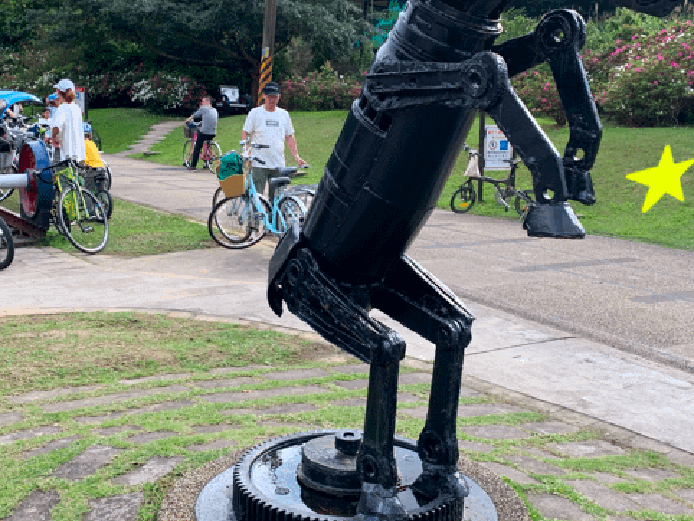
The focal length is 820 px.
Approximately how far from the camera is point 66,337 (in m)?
5.68

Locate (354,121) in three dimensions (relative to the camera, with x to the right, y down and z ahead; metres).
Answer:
(0.03, -0.45, 2.61)

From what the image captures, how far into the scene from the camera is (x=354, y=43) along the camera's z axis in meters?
33.1

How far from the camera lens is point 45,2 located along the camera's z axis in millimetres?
43452

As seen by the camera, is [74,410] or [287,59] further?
[287,59]

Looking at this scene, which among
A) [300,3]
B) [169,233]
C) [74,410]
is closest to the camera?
[74,410]

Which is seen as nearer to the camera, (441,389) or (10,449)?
(441,389)

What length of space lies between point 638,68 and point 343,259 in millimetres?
18802

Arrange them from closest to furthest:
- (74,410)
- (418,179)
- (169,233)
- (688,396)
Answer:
(418,179) < (74,410) < (688,396) < (169,233)

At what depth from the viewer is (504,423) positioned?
436 cm

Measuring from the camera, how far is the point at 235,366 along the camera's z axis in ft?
17.1

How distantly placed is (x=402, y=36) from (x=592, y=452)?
244 cm

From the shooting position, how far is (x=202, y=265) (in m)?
8.93

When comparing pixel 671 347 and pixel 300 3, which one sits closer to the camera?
pixel 671 347

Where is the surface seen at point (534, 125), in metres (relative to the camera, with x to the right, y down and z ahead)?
(0.51, -0.37, 2.22)

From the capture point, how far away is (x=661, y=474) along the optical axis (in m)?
3.76

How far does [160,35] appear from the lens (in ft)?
110

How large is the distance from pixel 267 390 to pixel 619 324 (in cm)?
344

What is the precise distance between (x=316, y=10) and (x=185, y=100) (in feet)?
22.5

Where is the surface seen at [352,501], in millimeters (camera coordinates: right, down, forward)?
(18, 806, 2809)

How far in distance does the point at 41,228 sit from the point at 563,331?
6.52 metres

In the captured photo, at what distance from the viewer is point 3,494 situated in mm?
3198

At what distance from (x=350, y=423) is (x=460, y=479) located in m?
1.31
